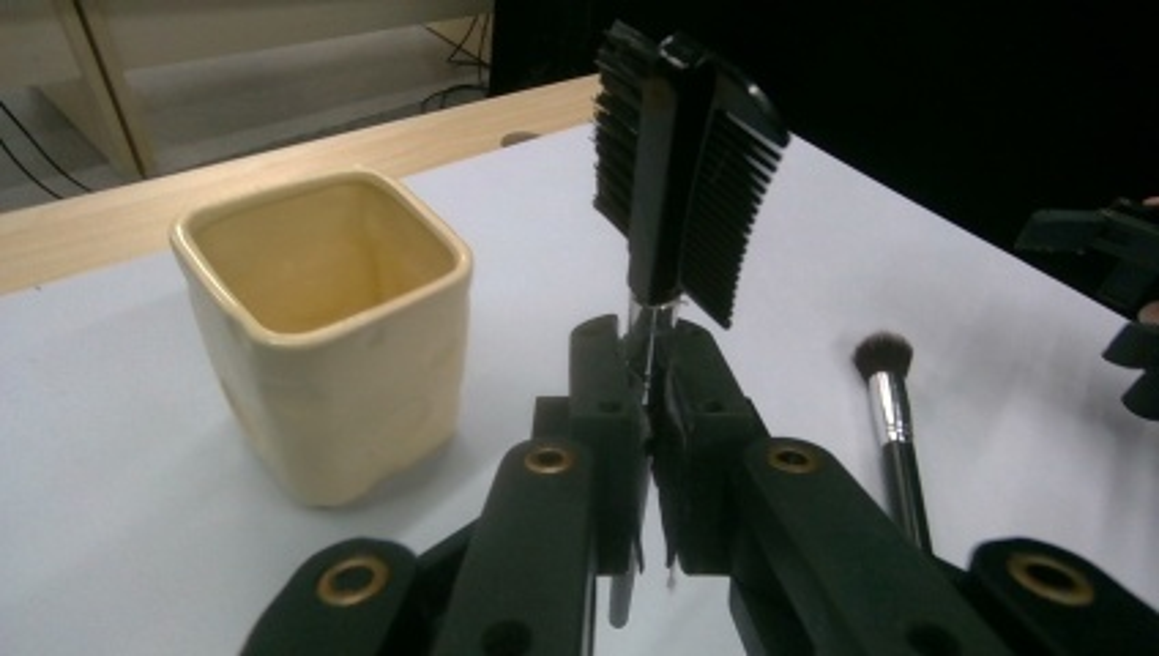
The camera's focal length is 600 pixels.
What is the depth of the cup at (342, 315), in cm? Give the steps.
Actual size ≈ 12.4 cm
Edge pixels: (298, 181), (395, 471)
Apparent size = √((395 − 298)² + (471 − 181)²) = 306 px
Distance = focal length × actual size ÷ apparent size = 600 × 12.4 ÷ 306 = 24.3 cm
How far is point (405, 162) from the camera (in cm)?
47.1
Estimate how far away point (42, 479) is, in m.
0.234
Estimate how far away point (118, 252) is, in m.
0.349
